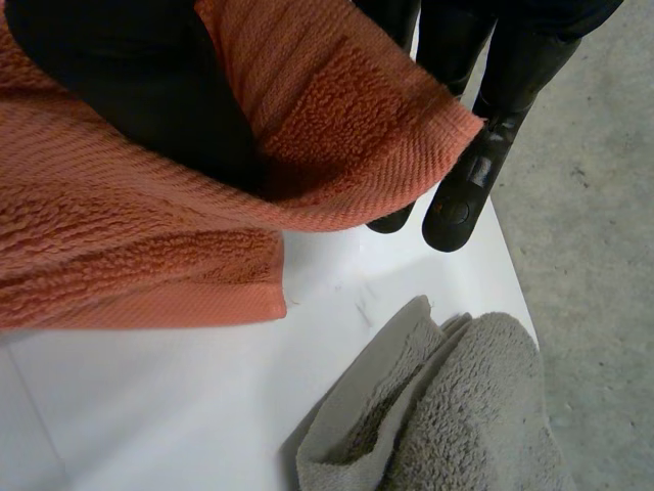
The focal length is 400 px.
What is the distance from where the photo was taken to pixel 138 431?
12.3 cm

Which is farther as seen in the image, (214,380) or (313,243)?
(313,243)

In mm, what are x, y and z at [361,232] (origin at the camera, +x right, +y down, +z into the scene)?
(24, -6, 252)

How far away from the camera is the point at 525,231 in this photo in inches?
21.21

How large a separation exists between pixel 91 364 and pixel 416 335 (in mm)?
193

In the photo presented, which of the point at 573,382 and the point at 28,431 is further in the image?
the point at 573,382

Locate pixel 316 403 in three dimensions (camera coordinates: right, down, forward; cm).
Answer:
(-0.3, 7.4, 18.5)

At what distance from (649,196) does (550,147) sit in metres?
0.119

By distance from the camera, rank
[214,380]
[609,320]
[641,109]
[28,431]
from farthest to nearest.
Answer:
1. [609,320]
2. [641,109]
3. [214,380]
4. [28,431]

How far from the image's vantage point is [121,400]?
121mm

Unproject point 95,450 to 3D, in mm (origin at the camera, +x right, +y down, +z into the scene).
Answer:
(-64, 59, 113)

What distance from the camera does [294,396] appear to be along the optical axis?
0.175 metres

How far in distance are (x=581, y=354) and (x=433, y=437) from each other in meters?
0.491

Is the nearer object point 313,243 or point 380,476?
point 380,476

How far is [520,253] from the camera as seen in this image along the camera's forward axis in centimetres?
54.9

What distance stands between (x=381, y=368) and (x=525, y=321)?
1.303 ft

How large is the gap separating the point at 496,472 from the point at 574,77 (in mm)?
467

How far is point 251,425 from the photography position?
0.155m

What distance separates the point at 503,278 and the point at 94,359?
0.478 metres

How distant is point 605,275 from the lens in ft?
1.644

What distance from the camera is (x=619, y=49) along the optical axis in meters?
0.436

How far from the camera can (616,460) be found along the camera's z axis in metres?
0.555

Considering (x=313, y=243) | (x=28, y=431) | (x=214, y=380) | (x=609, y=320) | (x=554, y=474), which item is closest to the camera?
(x=28, y=431)
